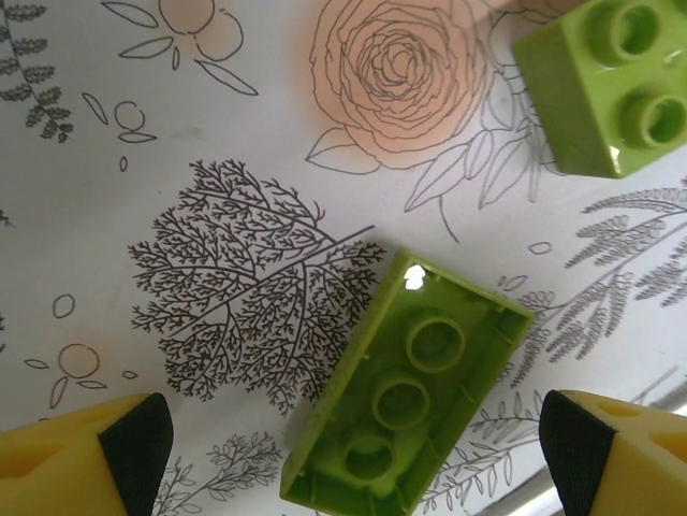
Identify whether the light-green brick at x=408, y=399 is left or right of the gripper in the image. Tell me briefly.
right
Checking: how far is the light-green brick at x=408, y=399 from my camera right now (centimeters)? Roughly is fine. Tell me briefly.
It's roughly 10 centimetres from the lens.
